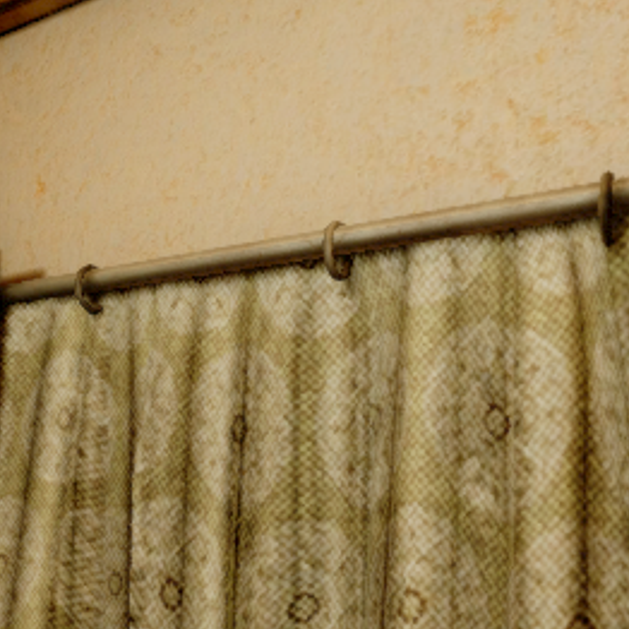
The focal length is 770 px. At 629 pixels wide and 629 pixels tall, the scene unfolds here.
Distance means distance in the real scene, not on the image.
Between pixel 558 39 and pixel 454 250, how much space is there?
322 mm

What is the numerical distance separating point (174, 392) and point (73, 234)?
48 cm

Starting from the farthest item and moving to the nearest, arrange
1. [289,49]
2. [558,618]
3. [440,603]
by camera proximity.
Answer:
[289,49], [440,603], [558,618]

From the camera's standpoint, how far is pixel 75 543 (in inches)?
41.3

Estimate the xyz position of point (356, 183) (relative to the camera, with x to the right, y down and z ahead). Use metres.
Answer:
(0.05, -0.17, 1.14)

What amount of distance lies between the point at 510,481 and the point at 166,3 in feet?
3.29

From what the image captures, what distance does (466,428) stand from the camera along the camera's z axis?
880 mm

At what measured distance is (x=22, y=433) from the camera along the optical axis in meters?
1.13

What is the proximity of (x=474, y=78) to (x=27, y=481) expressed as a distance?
0.83m

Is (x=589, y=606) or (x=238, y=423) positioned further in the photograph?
(x=238, y=423)

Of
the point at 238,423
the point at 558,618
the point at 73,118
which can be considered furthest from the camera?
the point at 73,118

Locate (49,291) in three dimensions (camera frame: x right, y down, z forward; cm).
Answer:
(-41, -3, 116)

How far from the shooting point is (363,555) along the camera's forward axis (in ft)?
3.03

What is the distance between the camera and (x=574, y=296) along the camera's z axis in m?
0.85

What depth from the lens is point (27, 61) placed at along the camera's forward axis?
1.53 meters

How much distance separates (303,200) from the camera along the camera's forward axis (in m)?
1.17

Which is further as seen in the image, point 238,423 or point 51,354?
point 51,354

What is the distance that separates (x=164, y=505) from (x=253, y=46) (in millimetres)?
733

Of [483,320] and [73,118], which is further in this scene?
[73,118]

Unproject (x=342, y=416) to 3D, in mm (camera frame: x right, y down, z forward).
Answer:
(31, 135, 985)

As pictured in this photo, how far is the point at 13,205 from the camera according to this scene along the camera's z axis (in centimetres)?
144

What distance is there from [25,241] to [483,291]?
872mm

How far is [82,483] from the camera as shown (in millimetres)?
1073
